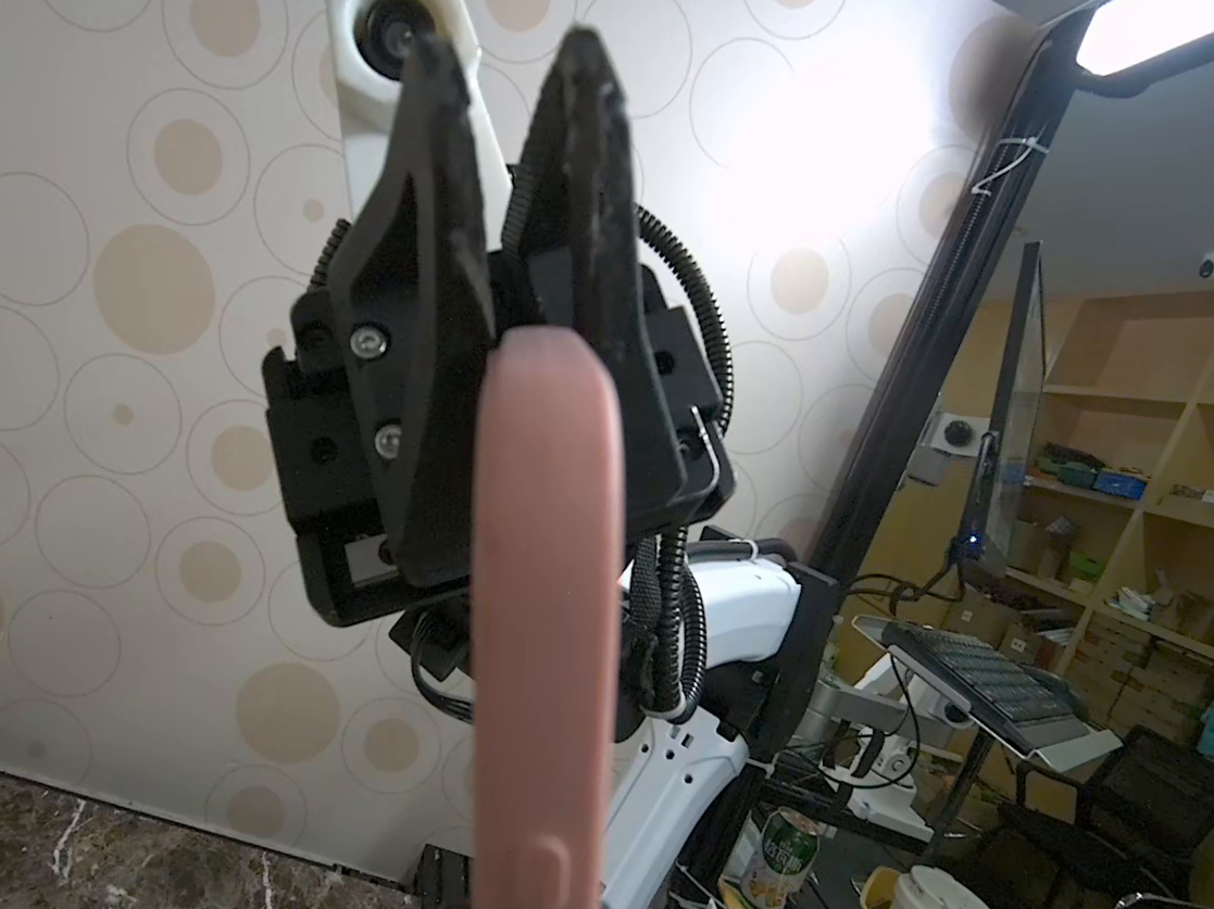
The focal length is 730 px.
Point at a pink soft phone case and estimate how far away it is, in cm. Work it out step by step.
Position in the image: (522, 750)
Endpoints: (476, 729), (610, 734)
Size in pixels = √((610 − 476)² + (734 − 729)²) = 134 px
Real size ≈ 1.0 cm
Distance = focal length × real size / size in pixels = 730 × 1.0 / 134 = 5.4 cm
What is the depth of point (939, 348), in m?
0.71
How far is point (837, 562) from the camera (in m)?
0.74
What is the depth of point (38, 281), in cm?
65.2
